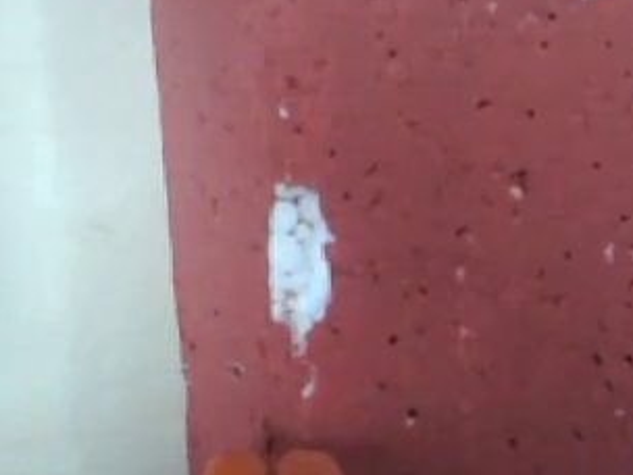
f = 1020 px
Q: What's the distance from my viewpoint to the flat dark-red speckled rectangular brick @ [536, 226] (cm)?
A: It's roughly 12.7 centimeters from the lens.
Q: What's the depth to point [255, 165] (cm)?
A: The camera is 11.8 centimeters from point [255, 165].
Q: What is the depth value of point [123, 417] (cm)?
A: The depth is 15.5 centimeters.
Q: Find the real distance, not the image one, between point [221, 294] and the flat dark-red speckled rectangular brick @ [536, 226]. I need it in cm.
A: It comes to 4.1 centimeters.
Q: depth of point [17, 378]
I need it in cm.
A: I'd estimate 14.8 centimeters.
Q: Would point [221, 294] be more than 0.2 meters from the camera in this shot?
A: no
